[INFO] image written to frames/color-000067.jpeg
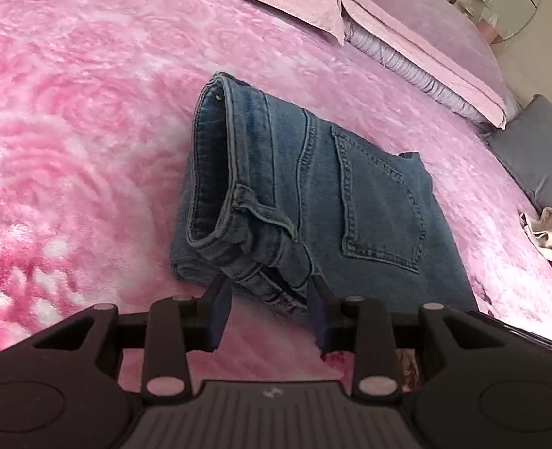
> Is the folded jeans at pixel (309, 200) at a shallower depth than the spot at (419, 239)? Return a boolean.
True
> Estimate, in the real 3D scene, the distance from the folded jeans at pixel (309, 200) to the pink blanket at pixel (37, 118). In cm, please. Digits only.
22.5
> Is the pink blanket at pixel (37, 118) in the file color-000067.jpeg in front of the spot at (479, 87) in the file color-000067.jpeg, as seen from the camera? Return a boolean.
True
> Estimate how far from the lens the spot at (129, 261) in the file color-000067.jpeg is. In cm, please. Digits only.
21.4
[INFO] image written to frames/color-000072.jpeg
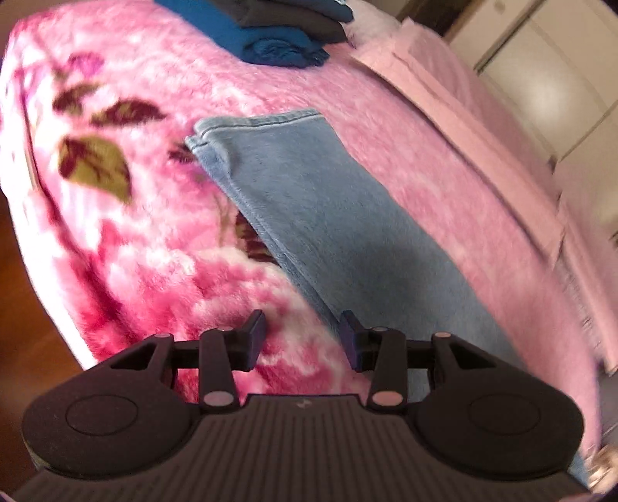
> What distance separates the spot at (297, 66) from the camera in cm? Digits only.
41.1
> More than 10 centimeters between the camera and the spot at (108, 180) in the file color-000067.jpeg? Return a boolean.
True
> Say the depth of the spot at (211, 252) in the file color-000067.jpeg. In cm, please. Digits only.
20.2
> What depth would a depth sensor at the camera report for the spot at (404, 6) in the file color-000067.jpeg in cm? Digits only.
77.0
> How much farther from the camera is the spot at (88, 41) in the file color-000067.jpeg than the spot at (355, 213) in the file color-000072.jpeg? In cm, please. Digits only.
7.2
